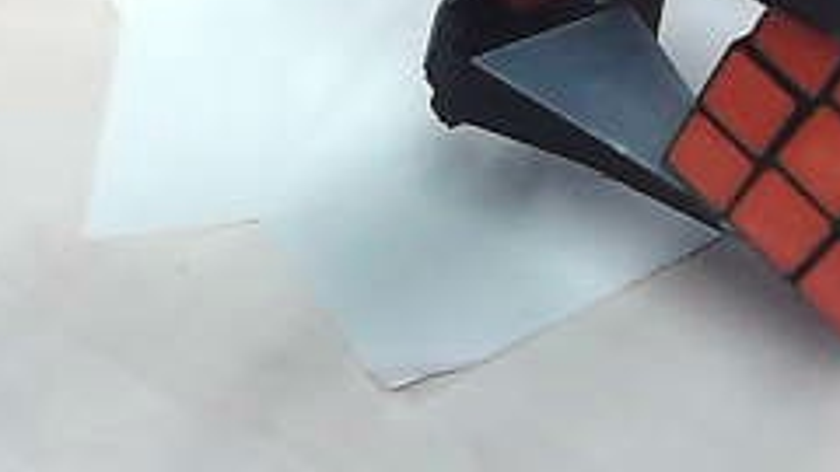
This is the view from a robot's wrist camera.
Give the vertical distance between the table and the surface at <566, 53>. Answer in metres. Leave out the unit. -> 0.057
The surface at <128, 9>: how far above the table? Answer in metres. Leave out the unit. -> 0.000
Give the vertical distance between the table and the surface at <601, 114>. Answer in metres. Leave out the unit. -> 0.052
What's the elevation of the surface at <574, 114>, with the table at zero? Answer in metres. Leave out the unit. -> 0.053
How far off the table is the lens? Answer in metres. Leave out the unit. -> 0.305
